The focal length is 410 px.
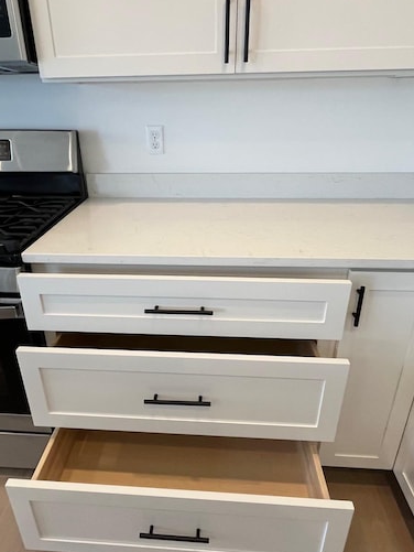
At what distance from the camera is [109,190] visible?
154 cm

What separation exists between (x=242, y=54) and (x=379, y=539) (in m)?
1.52

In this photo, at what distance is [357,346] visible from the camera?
120 centimetres

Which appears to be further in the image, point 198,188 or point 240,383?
point 198,188

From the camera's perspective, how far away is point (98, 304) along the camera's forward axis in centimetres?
106

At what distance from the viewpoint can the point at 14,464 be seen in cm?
143

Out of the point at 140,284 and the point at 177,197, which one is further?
the point at 177,197

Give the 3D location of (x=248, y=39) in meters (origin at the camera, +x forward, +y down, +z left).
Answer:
(1.09, -0.64, -0.11)

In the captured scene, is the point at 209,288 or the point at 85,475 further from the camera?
the point at 85,475

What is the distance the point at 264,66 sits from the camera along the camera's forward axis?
1135mm

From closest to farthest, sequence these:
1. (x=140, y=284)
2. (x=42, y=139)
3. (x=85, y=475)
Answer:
(x=140, y=284) < (x=85, y=475) < (x=42, y=139)

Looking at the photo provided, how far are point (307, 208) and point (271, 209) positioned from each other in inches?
5.0

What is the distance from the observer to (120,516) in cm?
101

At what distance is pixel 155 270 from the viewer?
1119 millimetres

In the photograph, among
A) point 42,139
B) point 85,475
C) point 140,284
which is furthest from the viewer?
point 42,139

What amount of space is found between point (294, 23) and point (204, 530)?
1331mm

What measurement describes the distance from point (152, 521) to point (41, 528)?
0.29m

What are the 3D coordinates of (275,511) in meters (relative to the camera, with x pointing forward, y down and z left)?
(0.94, 0.53, -0.15)

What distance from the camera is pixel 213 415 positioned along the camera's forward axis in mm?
1124

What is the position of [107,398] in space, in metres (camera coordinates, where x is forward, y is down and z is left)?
(1.11, 0.33, 0.27)

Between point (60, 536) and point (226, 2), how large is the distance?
1454 millimetres

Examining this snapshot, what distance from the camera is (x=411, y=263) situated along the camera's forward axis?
1.07 meters

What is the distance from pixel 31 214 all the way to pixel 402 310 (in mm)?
1172
